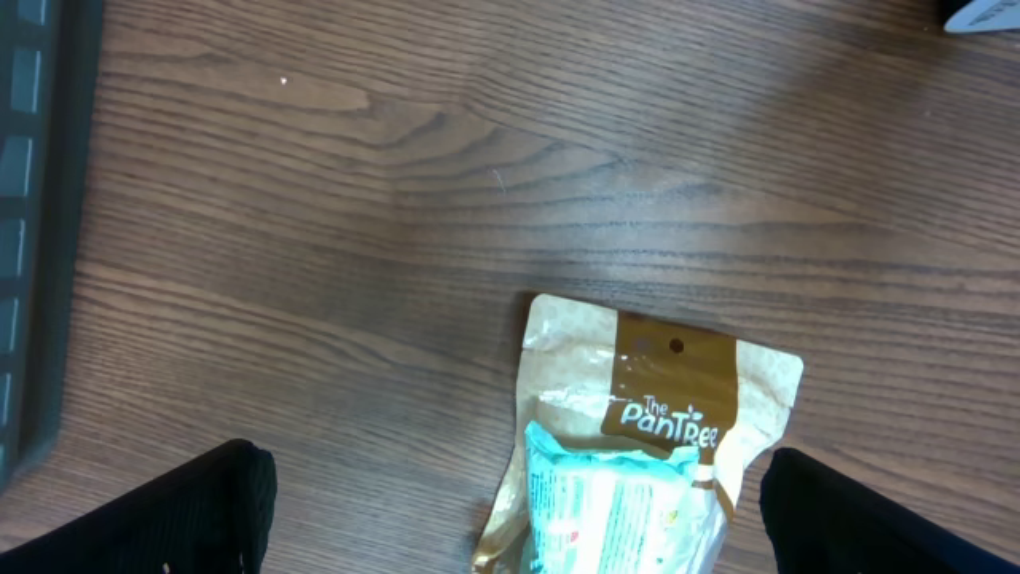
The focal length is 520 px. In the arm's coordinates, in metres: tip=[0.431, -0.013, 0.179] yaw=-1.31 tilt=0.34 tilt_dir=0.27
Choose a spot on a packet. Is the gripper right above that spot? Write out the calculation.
Packet: pixel (635, 383)
Going straight down, the gripper lands at: (511, 310)
Offset right in the image ≈ 0.059 m
Offset up in the image ≈ -0.028 m
Image right, in the arm's axes = (cos(yaw), sin(yaw)) = (cos(-1.31), sin(-1.31)) = (0.258, -0.966)
Image up, in the arm's axes = (-sin(yaw), cos(yaw)) = (0.966, 0.258)
Move = offset right × image right + offset up × image up = 0.059 × (0.258, -0.966) + (-0.028) × (0.966, 0.258) = (-0.012, -0.064) m
Goal = tip + move = (0.431, -0.013) + (-0.012, -0.064) = (0.419, -0.077) m
Distance to move = √((-0.012)² + (-0.064)²) = 0.065 m
Lined up (within 0.02 m)? 0.065 ≥ 0.02, so no
